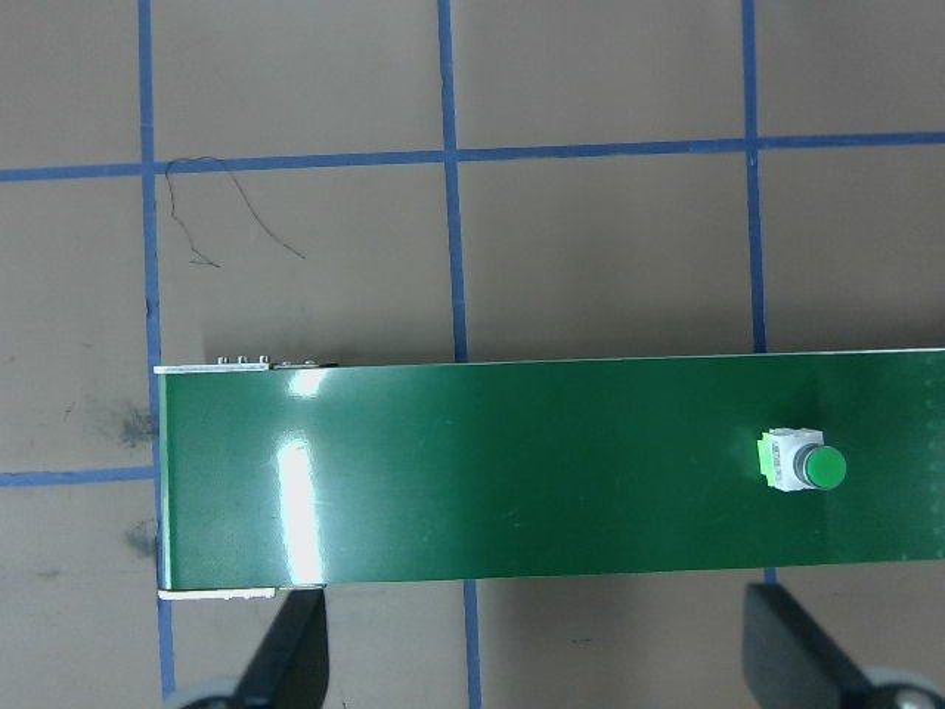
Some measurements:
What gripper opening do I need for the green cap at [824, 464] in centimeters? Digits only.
2.6
